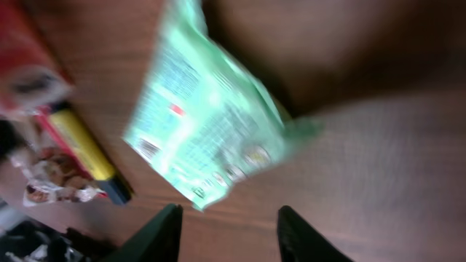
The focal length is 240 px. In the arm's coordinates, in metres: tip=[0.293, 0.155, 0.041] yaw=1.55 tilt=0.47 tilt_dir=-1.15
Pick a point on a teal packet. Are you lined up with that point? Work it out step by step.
Teal packet: at (212, 132)
Spot straight below the gripper: (254, 172)
Error right in the image ≈ -0.022 m
Error up in the image ≈ 0.017 m
Image right, in the arm's axes = (cos(yaw), sin(yaw)) = (cos(1.55), sin(1.55)) = (0.021, 1.000)
Image up, in the arm's axes = (-sin(yaw), cos(yaw)) = (-1.000, 0.021)
Move = error right · image right + error up · image up = -0.022 · (0.021, 1.000) + 0.017 · (-1.000, 0.021) = (-0.017, -0.022) m
Goal = tip + move = (0.293, 0.155) + (-0.017, -0.022) = (0.276, 0.133) m
Distance to move = √((-0.017)² + (-0.022)²) = 0.028 m
Lined up (within 0.02 m)? 0.028 ≥ 0.02, so no
